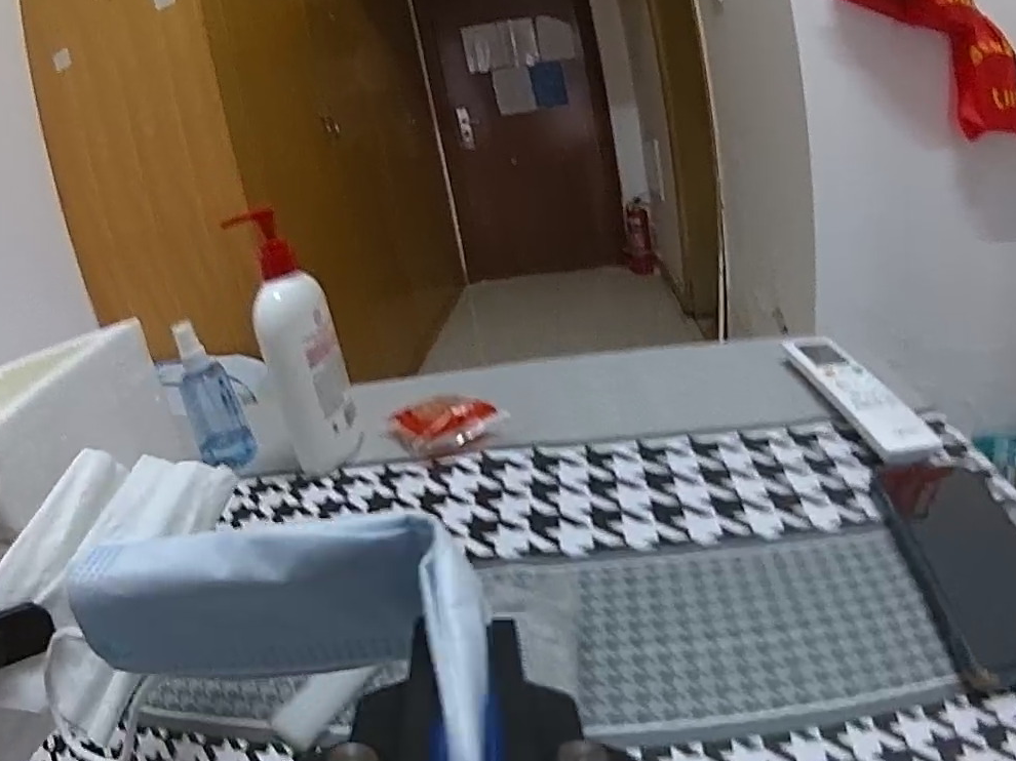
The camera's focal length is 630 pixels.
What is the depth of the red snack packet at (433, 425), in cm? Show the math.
Real size ~ 8.5 cm
Endpoints: (393, 434), (501, 411)
Size in pixels = sqrt((501 - 393)**2 + (434 - 411)**2) = 110 px
Distance from the camera = focal length * real size / size in pixels = 630 * 8.5 / 110 = 48.7 cm
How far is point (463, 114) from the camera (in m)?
3.34
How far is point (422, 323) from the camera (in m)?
2.83
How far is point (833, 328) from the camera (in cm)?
118.3
